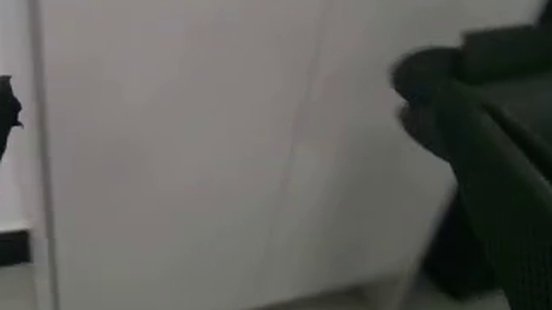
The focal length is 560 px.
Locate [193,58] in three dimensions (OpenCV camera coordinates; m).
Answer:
(-0.064, -0.074, 0.418)

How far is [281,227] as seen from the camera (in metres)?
0.62

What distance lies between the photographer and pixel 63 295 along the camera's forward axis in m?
0.51

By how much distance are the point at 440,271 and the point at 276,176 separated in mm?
487

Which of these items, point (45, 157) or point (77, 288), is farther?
point (77, 288)

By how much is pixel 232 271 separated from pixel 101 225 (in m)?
0.19

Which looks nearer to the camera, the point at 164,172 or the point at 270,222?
the point at 164,172

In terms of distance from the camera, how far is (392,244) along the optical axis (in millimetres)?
741

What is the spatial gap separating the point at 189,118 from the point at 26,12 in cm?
16.4

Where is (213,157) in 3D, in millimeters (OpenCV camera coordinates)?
(-57, 2, 496)

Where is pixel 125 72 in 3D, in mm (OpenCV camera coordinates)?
(-111, -61, 393)

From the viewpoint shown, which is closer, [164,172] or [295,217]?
[164,172]

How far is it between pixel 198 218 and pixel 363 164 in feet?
0.60

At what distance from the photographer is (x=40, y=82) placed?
1.183 ft

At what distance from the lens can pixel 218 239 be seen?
0.58 metres

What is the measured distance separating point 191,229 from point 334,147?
162mm

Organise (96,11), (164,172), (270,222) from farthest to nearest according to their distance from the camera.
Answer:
1. (270,222)
2. (164,172)
3. (96,11)

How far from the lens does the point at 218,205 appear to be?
0.54m

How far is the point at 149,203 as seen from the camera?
0.49 meters

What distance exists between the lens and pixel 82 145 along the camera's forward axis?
0.41 meters

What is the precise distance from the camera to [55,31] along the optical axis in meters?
0.34

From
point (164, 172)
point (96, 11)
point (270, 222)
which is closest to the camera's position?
point (96, 11)

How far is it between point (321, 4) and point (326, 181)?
207 millimetres
